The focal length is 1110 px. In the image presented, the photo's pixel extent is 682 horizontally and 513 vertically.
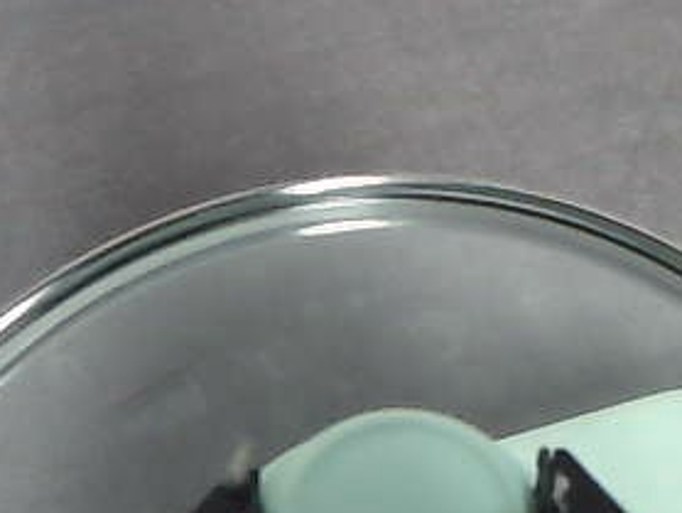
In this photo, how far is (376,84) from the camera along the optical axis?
0.512 m

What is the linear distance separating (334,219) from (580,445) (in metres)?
0.151

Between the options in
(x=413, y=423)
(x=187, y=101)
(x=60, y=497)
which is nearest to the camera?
(x=413, y=423)

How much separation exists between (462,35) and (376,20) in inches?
1.65

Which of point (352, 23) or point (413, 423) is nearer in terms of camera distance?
point (413, 423)

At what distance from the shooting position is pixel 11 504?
0.170 meters

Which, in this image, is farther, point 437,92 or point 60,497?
point 437,92

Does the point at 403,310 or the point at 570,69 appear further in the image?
the point at 570,69

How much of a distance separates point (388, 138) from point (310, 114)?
0.038 metres

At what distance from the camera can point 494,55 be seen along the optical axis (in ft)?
1.715

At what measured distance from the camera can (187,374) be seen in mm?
183

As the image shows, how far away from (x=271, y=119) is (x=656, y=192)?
174mm

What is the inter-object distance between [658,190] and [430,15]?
0.460 ft

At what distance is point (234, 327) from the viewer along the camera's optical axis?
0.606 ft

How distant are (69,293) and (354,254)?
46 millimetres

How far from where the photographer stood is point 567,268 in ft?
0.603

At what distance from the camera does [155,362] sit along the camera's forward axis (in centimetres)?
18.1

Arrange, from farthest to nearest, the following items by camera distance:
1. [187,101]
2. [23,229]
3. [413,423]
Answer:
1. [187,101]
2. [23,229]
3. [413,423]

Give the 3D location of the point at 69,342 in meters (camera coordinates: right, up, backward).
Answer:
(-0.042, -0.013, -0.175)

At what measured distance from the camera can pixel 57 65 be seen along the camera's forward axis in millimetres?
515

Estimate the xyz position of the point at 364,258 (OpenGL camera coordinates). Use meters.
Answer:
(0.004, 0.000, -0.186)

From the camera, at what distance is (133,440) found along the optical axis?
0.180m

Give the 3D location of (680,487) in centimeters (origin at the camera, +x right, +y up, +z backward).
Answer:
(9.7, -6.6, -31.5)
